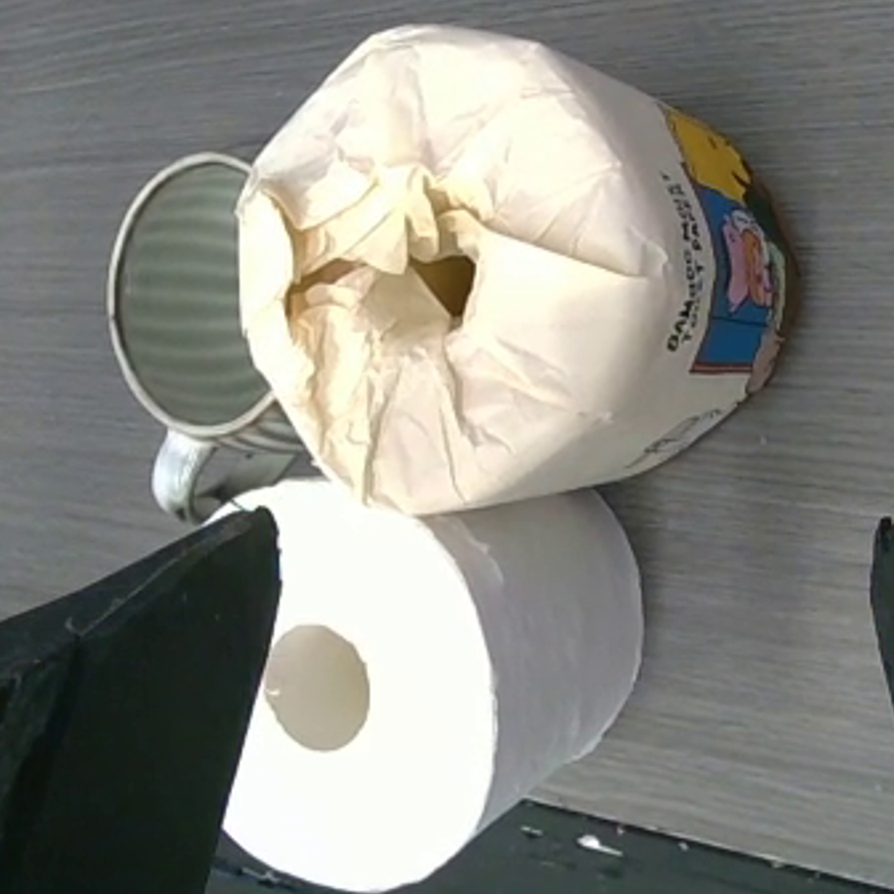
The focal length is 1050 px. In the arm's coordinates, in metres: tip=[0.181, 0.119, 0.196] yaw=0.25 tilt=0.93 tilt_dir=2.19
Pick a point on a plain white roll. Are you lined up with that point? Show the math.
Plain white roll: at (456, 653)
Going straight down, the gripper lands at: (835, 457)
Gap right in the image ≈ -0.071 m
Gap up in the image ≈ -0.045 m
Image right, in the arm's axes = (cos(yaw), sin(yaw)) = (cos(0.25), sin(0.25)) = (0.969, 0.247)
Image up, in the arm's axes = (-sin(yaw), cos(yaw)) = (-0.247, 0.969)
Move = gap right × image right + gap up × image up = -0.071 × (0.969, 0.247) + (-0.045) × (-0.247, 0.969) = (-0.058, -0.061) m
New position = tip + move = (0.181, 0.119) + (-0.058, -0.061) = (0.123, 0.058) m
Length of the move = √((-0.058)² + (-0.061)²) = 0.084 m
Lined up (within 0.02 m)? 0.084 ≥ 0.02, so no
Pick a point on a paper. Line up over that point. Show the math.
Paper: at (514, 272)
Going straight down, the gripper lands at: (835, 457)
Gap right in the image ≈ -0.044 m
Gap up in the image ≈ 0.045 m
Image right, in the arm's axes = (cos(yaw), sin(yaw)) = (cos(0.25), sin(0.25)) = (0.969, 0.247)
Image up, in the arm's axes = (-sin(yaw), cos(yaw)) = (-0.247, 0.969)
Move = gap right × image right + gap up × image up = -0.044 × (0.969, 0.247) + 0.045 × (-0.247, 0.969) = (-0.054, 0.033) m
New position = tip + move = (0.181, 0.119) + (-0.054, 0.033) = (0.127, 0.152) m
Length of the move = √((-0.054)² + 0.033²) = 0.063 m
Lined up before the move (within 0.02 m)? 0.063 ≥ 0.02, so no
